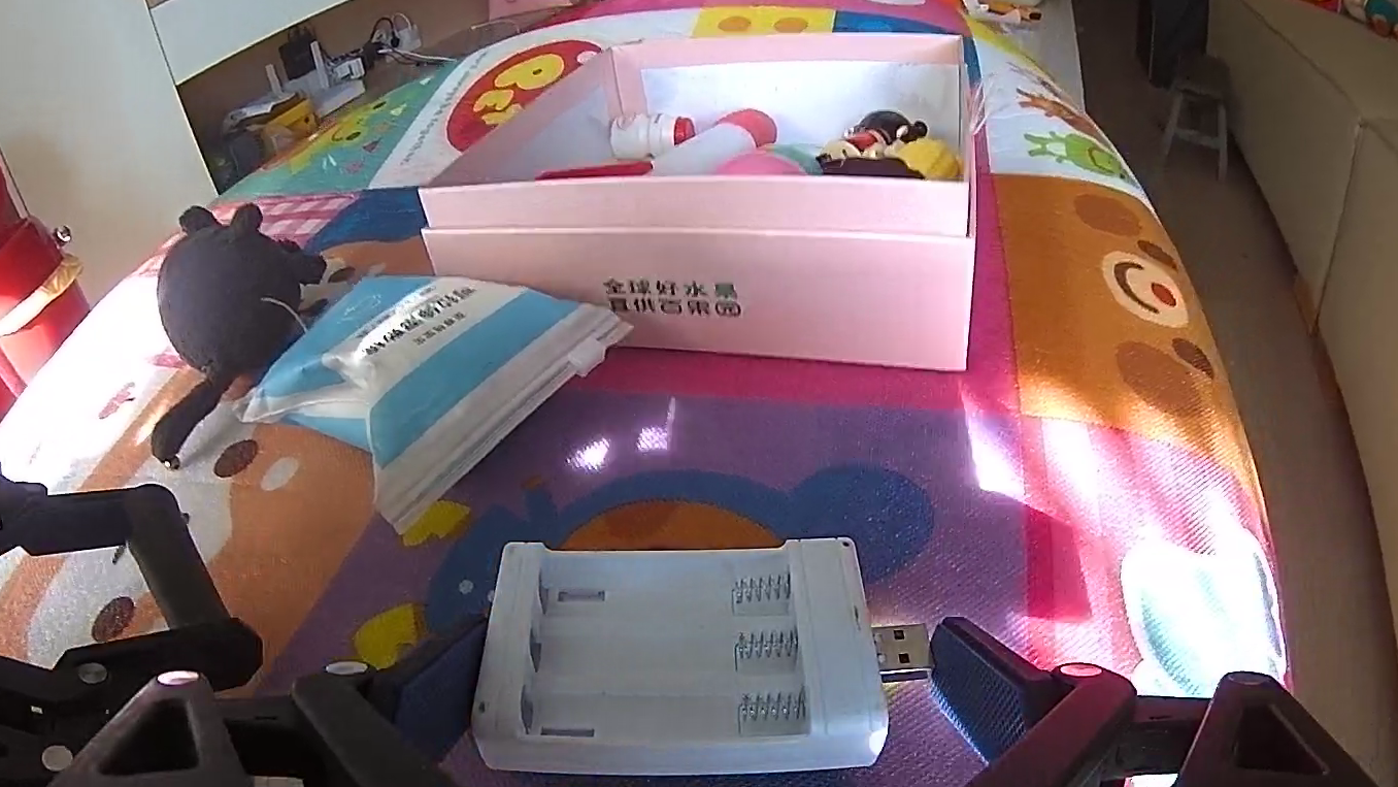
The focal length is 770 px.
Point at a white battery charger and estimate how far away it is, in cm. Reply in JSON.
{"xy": [679, 655], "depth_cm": 12.4}
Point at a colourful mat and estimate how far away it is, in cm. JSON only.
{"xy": [1061, 389], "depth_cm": 23.8}
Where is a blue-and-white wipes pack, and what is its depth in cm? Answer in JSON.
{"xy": [441, 367], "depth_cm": 22.3}
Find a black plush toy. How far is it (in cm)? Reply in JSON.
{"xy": [227, 295], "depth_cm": 28.5}
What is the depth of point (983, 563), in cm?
19.2
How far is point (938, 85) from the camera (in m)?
0.35
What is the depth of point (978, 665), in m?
0.11
